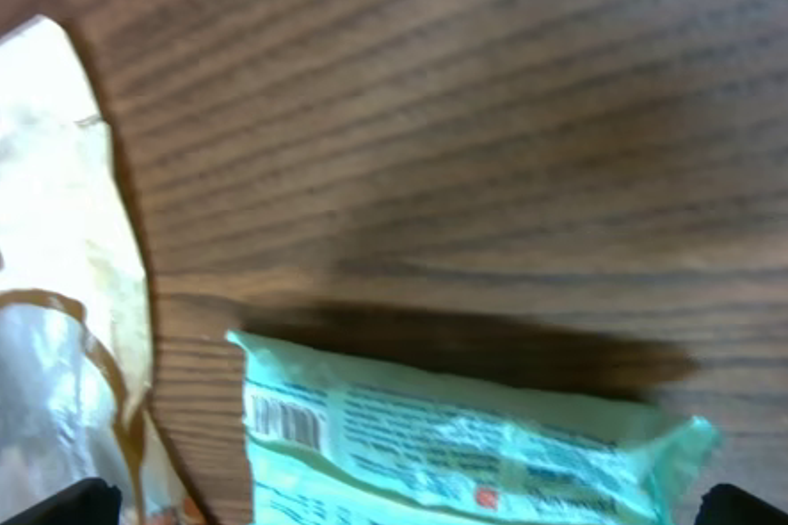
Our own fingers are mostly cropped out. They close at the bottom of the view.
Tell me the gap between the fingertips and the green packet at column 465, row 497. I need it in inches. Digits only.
2.0
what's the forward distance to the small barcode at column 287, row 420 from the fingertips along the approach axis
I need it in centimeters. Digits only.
6.0
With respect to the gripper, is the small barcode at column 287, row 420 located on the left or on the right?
left
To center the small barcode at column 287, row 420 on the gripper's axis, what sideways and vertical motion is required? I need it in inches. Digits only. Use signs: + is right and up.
(-1.5, -1.0)
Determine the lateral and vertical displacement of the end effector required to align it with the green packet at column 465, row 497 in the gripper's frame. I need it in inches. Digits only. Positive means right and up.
(0.4, -1.3)
